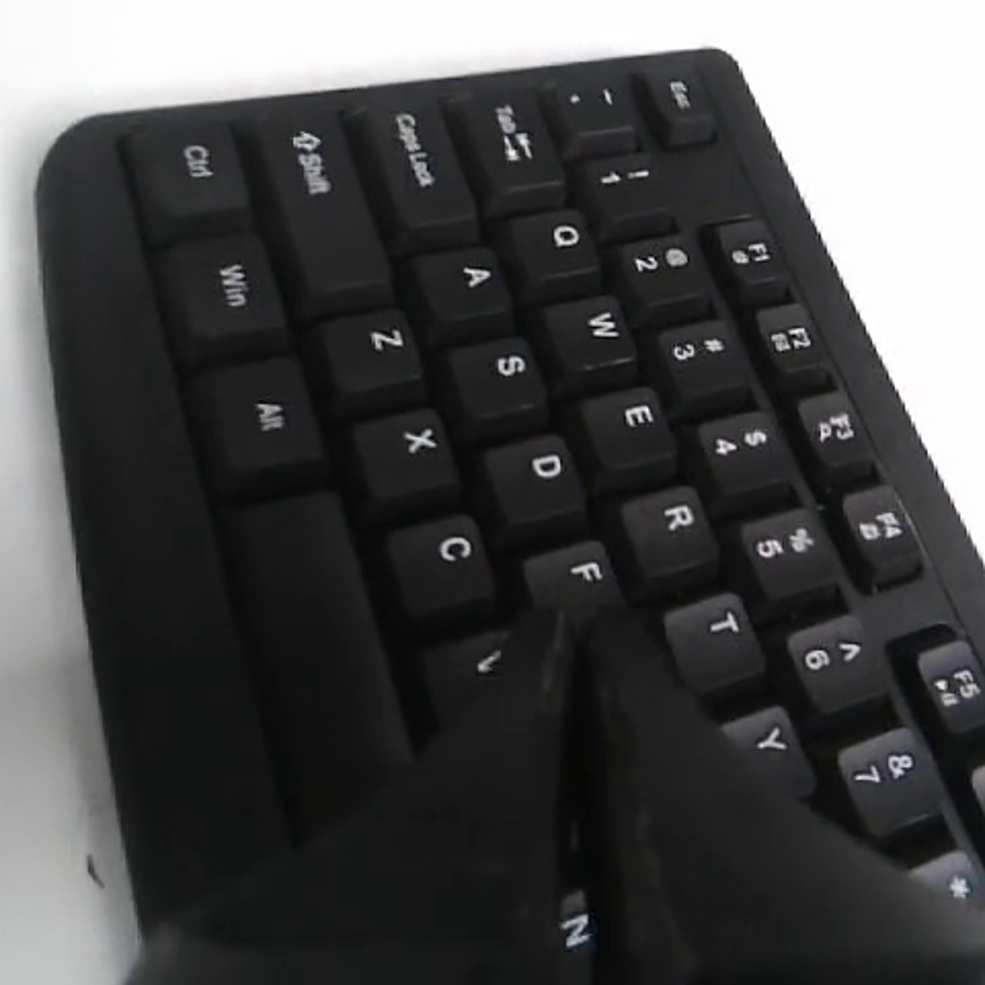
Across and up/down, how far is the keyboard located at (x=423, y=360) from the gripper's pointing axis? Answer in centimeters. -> 2.5 centimeters left / 2.7 centimeters up
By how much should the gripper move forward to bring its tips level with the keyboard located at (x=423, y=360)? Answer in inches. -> Around 2.6 inches
